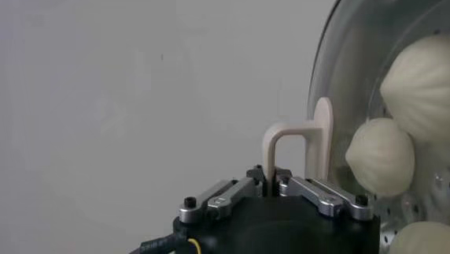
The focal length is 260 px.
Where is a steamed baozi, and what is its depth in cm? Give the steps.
Pixel: (439, 86)
Endpoints: (439, 35), (439, 140)
Apparent span = 140 − 35 = 105 px
Actual span ≈ 7.4 cm
Distance from the camera = focal length × actual span ÷ apparent span = 260 × 7.4 ÷ 105 = 18.3 cm
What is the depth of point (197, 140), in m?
0.497
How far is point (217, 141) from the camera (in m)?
0.499
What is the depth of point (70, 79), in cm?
48.4
